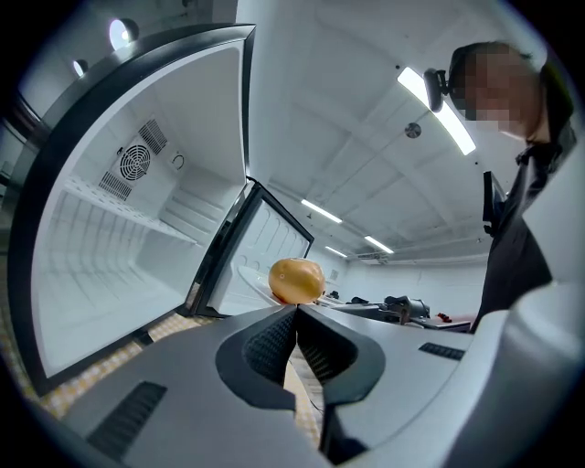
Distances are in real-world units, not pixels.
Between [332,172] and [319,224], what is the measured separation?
107.64 inches

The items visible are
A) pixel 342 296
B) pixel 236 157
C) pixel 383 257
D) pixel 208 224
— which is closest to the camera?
pixel 236 157

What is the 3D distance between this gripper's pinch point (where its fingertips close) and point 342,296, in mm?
6859

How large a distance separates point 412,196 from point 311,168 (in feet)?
9.289

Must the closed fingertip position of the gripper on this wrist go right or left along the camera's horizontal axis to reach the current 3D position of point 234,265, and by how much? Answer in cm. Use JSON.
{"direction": "left", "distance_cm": 19.7}

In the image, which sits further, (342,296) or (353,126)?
(342,296)

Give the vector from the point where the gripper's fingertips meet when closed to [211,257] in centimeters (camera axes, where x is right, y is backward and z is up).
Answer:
(-25.1, -25.8, -1.3)

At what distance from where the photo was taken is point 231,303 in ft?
1.333

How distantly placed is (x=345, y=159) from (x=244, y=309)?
352.1 cm

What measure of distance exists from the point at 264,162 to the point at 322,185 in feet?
5.919

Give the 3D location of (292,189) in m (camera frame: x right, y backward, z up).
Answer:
(-0.047, -4.700, 1.589)

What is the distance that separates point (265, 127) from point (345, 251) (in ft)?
18.675

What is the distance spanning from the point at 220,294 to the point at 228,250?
13.3 centimetres

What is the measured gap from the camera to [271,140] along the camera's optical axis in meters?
2.941

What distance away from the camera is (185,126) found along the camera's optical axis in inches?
8.84

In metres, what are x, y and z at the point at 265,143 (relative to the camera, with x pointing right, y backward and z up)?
(-0.678, -2.868, 2.169)

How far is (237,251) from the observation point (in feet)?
1.364

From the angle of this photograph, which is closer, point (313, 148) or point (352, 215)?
point (313, 148)

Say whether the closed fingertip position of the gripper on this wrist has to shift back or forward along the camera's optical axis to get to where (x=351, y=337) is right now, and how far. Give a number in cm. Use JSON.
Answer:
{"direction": "back", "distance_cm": 5.2}

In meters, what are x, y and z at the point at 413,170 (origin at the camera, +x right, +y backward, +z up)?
(2.638, -2.321, 1.427)

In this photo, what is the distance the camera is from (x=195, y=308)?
32.5cm

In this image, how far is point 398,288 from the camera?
172.19 inches

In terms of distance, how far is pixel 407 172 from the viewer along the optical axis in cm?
244.4

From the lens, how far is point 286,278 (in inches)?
6.04

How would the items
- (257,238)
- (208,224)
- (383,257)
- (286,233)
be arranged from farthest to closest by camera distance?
(383,257)
(286,233)
(257,238)
(208,224)

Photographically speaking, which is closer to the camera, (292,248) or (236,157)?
(236,157)

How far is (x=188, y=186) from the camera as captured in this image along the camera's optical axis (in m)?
0.364
